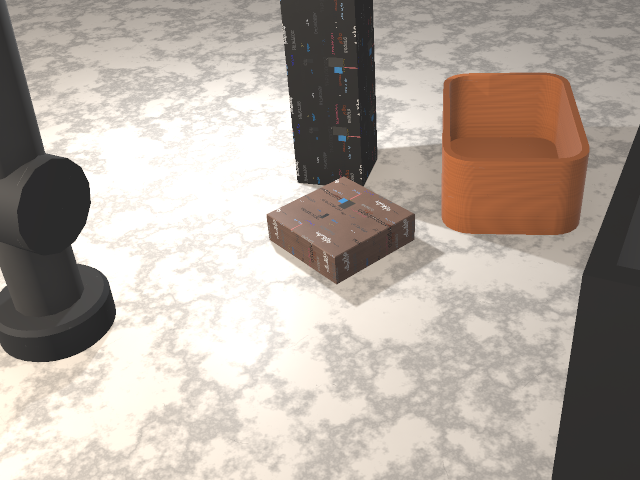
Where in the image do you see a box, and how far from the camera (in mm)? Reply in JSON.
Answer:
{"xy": [341, 228], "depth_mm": 743}

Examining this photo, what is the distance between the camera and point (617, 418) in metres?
0.397

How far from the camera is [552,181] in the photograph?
0.732 meters

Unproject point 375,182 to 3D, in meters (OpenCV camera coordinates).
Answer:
(0.061, -0.063, 0.869)

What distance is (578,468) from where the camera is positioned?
42.8 cm

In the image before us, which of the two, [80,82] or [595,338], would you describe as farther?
[80,82]

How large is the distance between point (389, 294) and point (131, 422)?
0.248 m

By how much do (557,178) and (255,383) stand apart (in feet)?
1.100

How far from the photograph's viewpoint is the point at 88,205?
2.104 ft

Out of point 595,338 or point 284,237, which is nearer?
point 595,338

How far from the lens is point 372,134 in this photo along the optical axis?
34.33 inches

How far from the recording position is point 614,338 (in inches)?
14.62

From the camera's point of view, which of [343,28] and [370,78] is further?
[370,78]

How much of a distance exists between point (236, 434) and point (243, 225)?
28.1 cm

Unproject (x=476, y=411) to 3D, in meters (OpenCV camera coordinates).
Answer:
(0.116, 0.127, 0.587)

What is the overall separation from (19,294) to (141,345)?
0.107 meters

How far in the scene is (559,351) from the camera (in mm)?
633

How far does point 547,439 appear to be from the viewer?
1.842 ft
